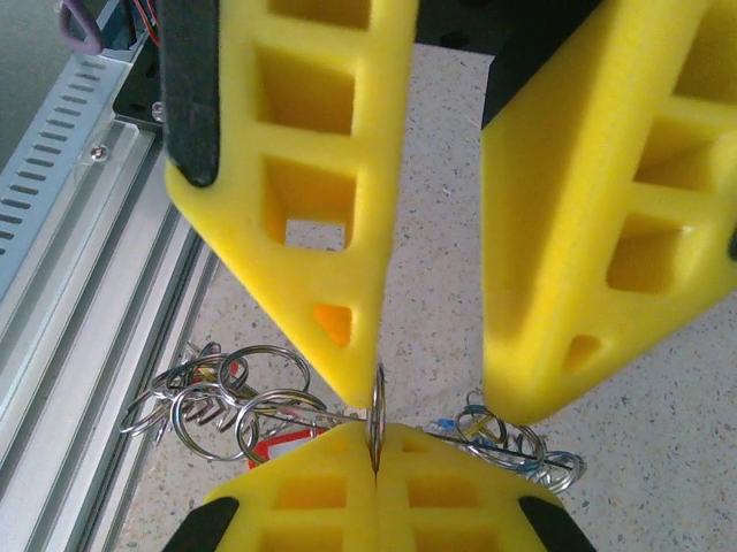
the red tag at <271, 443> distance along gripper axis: 0.118 m.
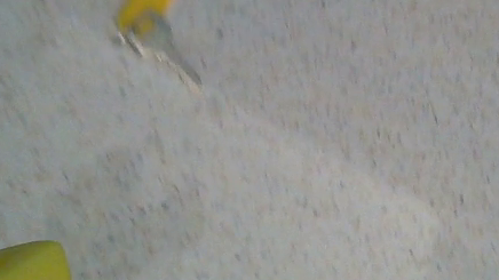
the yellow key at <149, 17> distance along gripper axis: 0.192 m.
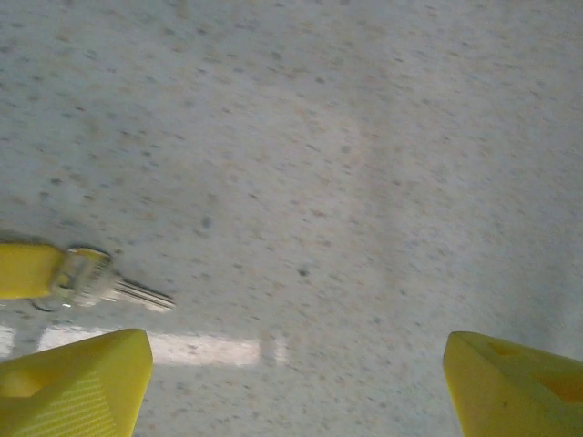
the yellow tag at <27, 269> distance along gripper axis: 0.046 m.
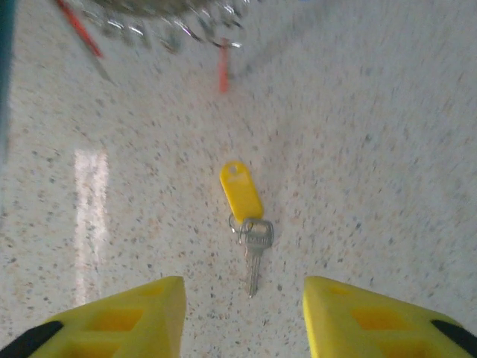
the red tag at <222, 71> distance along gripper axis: 0.192 m.
